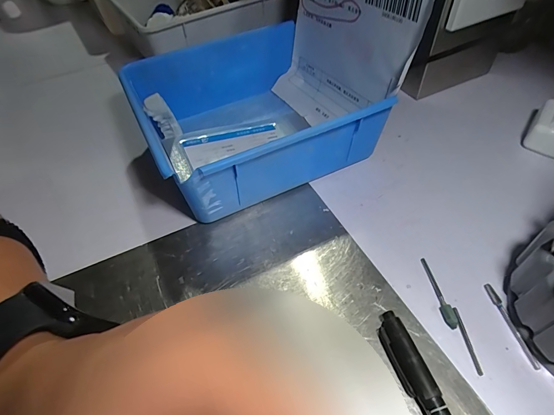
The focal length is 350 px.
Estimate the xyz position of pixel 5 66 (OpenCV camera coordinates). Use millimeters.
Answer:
(-383, -199, 488)

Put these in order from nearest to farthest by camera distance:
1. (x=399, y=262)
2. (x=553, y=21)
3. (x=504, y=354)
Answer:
(x=504, y=354), (x=399, y=262), (x=553, y=21)

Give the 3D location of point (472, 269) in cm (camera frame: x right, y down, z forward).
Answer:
(12.7, 4.0, 22.5)

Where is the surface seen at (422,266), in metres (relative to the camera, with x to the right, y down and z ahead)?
(0.095, 0.038, 0.226)

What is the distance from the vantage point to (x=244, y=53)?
0.315 metres

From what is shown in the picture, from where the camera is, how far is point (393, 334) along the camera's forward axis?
0.190m

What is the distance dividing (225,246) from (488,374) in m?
0.171

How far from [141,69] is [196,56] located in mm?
47

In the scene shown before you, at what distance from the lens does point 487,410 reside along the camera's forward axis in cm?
17.3

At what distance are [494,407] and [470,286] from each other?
0.221 feet

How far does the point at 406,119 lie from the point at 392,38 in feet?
0.330

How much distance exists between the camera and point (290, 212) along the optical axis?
25.8 centimetres

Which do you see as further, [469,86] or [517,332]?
[469,86]

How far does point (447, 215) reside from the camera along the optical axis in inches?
10.03

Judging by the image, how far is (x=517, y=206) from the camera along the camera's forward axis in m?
0.257

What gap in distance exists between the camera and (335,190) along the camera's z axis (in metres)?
0.272

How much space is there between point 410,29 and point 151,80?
0.202 metres

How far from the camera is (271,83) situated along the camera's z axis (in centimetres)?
34.7

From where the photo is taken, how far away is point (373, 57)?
0.847 ft

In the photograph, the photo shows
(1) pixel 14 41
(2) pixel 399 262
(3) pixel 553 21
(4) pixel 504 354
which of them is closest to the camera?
(4) pixel 504 354

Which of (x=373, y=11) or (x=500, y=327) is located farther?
(x=373, y=11)

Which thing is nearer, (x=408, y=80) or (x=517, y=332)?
(x=517, y=332)
